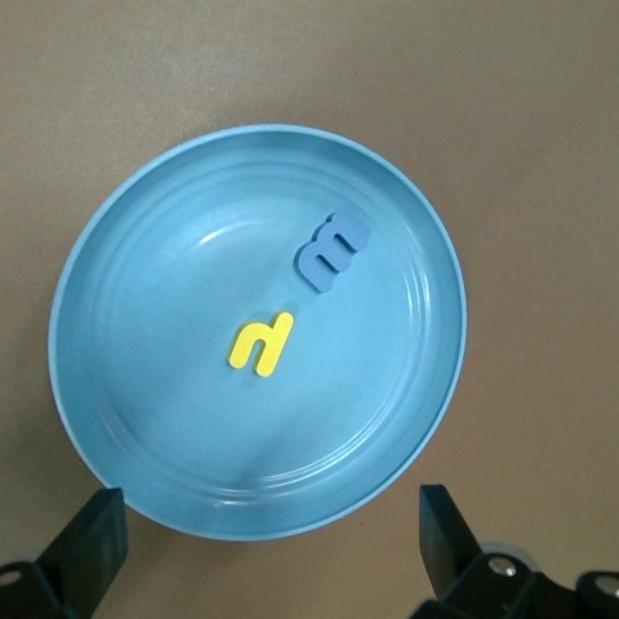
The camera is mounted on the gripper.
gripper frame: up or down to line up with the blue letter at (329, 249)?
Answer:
Up
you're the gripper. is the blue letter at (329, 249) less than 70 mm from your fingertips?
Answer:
No
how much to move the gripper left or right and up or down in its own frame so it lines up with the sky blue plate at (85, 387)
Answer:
85 mm to the left, 20 mm up
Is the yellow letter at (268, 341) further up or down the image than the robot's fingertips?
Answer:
Up
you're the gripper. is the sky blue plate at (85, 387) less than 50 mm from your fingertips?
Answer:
No
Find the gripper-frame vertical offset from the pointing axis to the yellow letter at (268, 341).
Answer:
36 mm up
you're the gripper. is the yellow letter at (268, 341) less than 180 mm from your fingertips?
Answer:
Yes
